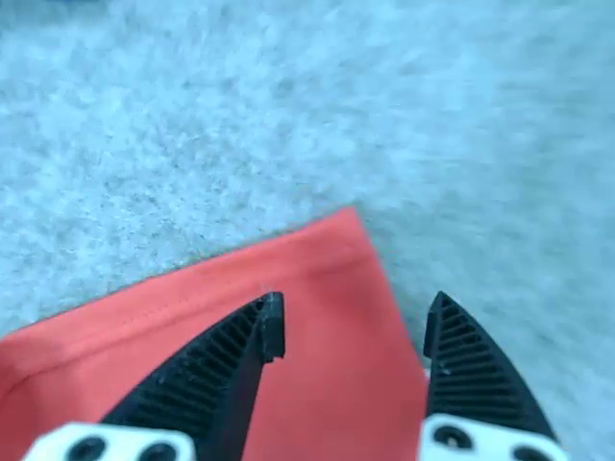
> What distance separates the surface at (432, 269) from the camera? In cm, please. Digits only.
15.3
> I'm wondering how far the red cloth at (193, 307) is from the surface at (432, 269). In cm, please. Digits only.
8.4
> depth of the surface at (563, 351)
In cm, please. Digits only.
16.8
